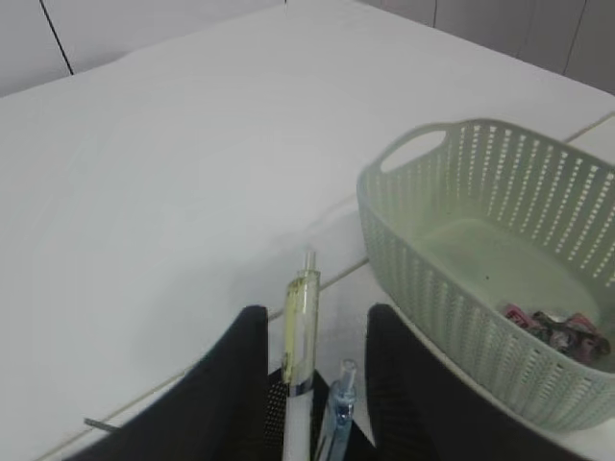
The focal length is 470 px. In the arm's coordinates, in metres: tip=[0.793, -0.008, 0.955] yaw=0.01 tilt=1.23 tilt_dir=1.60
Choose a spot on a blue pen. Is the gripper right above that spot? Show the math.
Blue pen: pixel (338, 394)
Spot straight below the gripper: below the image
Offset right in the image ≈ 0.006 m
Offset up in the image ≈ 0.027 m
Image right, in the arm's axes = (cos(yaw), sin(yaw)) = (cos(0.01), sin(0.01)) = (1.000, 0.010)
Image up, in the arm's axes = (-sin(yaw), cos(yaw)) = (-0.010, 1.000)
Move = offset right · image right + offset up · image up = 0.006 · (1.000, 0.010) + 0.027 · (-0.010, 1.000) = (0.006, 0.027) m
Target = tip + move = (0.793, -0.008) + (0.006, 0.027) = (0.799, 0.019) m
Length of the move = √(0.006² + 0.027²) = 0.028 m
Lined up (within 0.02 m)? 0.028 ≥ 0.02, so no
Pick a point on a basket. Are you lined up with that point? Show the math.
Basket: pixel (453, 287)
Spot straight below the gripper: below the image
Offset right in the image ≈ 0.072 m
Offset up in the image ≈ 0.103 m
Image right, in the arm's axes = (cos(yaw), sin(yaw)) = (cos(0.01), sin(0.01)) = (1.000, 0.010)
Image up, in the arm's axes = (-sin(yaw), cos(yaw)) = (-0.010, 1.000)
Move = offset right · image right + offset up · image up = 0.072 · (1.000, 0.010) + 0.103 · (-0.010, 1.000) = (0.071, 0.104) m
Target = tip + move = (0.793, -0.008) + (0.071, 0.104) = (0.864, 0.096) m
Length of the move = √(0.071² + 0.104²) = 0.126 m
Lined up (within 0.02 m)? 0.126 ≥ 0.02, so no
